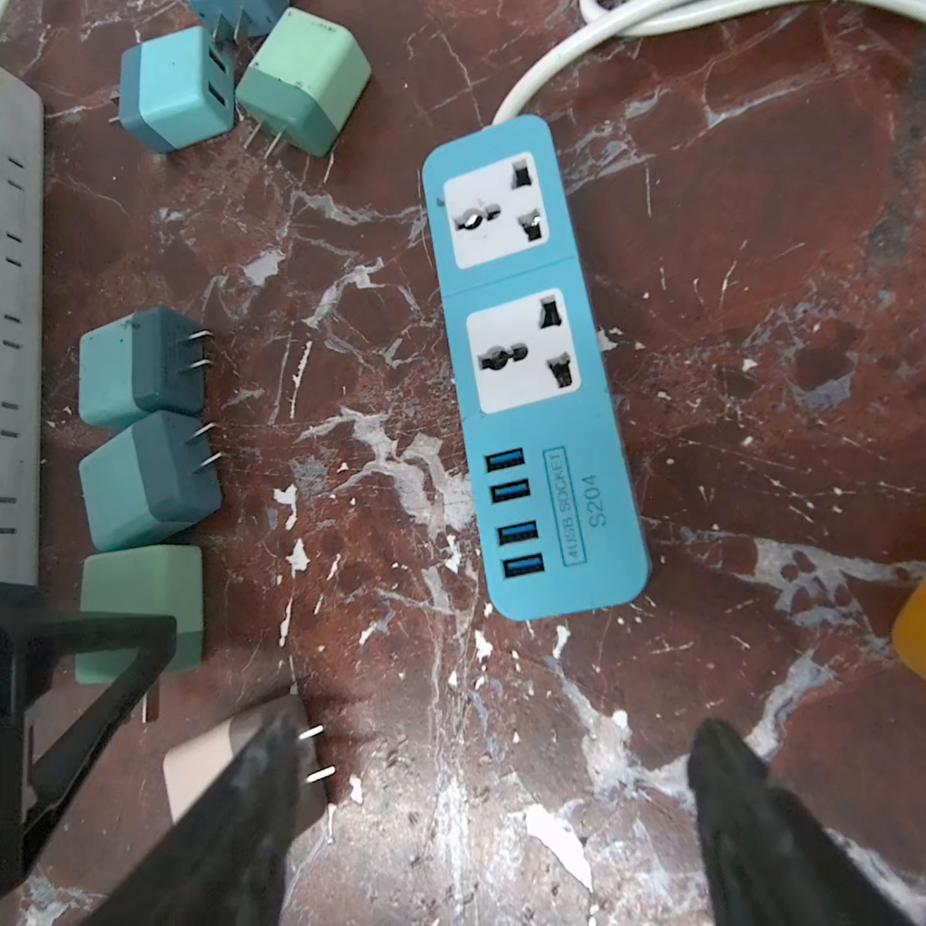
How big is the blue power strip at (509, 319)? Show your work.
Actual size: about 15.8 cm
Edge pixels: (467, 136), (577, 611)
Apparent size = sqrt((577 - 467)^2 + (611 - 136)^2) = 488 px
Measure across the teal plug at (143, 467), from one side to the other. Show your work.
Actual size: about 4.4 cm
Edge pixels: (124, 430), (176, 532)
Apparent size = sqrt((176 - 124)^2 + (532 - 430)^2) = 114 px
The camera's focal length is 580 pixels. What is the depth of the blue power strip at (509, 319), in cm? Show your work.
Depth = focal length * actual size / apparent size = 580 * 15.8 / 488 = 18.8 cm
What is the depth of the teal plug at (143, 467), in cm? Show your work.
Depth = focal length * actual size / apparent size = 580 * 4.4 / 114 = 22.4 cm
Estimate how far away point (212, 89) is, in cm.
27.6
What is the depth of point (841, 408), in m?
0.19
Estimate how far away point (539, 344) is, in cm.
19.1
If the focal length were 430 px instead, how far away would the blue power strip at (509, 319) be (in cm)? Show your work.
Depth = focal length * actual size / apparent size = 430 * 15.8 / 488 = 13.9 cm
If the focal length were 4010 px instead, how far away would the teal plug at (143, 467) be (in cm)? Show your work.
Depth = focal length * actual size / apparent size = 4010 * 4.4 / 114 = 154.8 cm
